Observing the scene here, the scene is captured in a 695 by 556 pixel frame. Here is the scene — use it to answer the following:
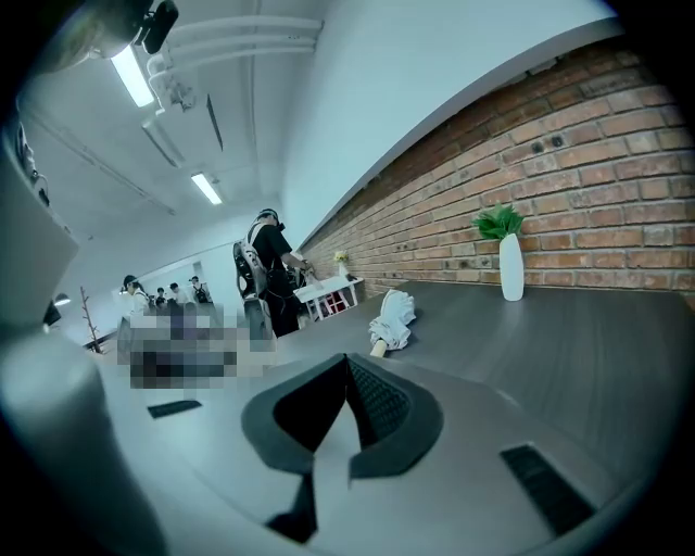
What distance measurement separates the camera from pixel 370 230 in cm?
122.8

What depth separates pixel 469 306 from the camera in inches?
18.50

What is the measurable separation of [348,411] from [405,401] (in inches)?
11.46

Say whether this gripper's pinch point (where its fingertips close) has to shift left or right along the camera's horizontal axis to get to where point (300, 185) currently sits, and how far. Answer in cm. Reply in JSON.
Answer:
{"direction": "left", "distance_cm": 65.2}

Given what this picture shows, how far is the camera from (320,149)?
48.83 inches

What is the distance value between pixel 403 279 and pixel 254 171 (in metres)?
3.643

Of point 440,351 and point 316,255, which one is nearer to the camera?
point 440,351

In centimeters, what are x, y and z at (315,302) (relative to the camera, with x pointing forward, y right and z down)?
(139.5, -27.8, 26.3)

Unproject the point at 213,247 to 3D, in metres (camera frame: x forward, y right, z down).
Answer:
(3.430, -3.387, -0.641)

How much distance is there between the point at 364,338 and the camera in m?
0.517

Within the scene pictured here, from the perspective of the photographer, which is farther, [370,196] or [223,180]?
[223,180]

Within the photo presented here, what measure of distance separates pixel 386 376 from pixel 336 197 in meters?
1.358

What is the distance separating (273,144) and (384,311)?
10.782 feet

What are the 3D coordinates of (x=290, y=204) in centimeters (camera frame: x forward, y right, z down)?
(301.5, -112.9, -134.9)

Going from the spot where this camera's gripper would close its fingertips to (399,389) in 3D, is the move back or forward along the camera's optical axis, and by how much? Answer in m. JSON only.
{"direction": "back", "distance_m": 0.040}

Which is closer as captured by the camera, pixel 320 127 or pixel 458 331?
pixel 458 331

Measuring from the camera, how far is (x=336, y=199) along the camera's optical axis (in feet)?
4.151

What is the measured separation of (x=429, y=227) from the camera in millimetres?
758

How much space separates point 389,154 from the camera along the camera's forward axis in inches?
26.95

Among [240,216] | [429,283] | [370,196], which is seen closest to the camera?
[429,283]

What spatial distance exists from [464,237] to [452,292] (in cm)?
24.5

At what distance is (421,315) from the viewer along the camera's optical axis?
540 millimetres

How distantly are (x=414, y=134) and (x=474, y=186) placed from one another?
1.058 feet

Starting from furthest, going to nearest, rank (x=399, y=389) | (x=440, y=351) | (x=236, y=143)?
(x=236, y=143), (x=440, y=351), (x=399, y=389)

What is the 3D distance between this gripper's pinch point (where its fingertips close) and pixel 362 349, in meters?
0.399

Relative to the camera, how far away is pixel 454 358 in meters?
0.300

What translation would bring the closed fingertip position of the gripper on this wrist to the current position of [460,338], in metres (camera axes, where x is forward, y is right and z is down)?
(0.247, 0.300, 0.117)
